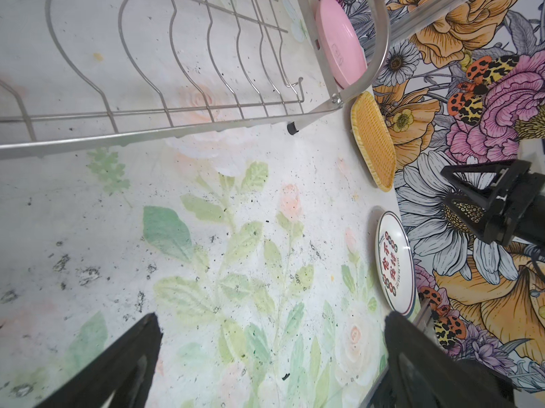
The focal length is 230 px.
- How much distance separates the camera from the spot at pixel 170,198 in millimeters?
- ~194 millimeters
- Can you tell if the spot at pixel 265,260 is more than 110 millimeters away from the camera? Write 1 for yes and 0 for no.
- 1
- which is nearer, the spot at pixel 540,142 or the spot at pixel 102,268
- the spot at pixel 102,268
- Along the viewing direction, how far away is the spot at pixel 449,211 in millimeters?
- ~613 millimeters
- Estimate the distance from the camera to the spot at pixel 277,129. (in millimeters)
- ~311 millimeters
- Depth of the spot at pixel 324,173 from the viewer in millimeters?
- ~376 millimeters
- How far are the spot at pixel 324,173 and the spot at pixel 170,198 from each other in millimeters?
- ~253 millimeters
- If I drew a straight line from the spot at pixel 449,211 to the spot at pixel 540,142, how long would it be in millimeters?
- ~333 millimeters
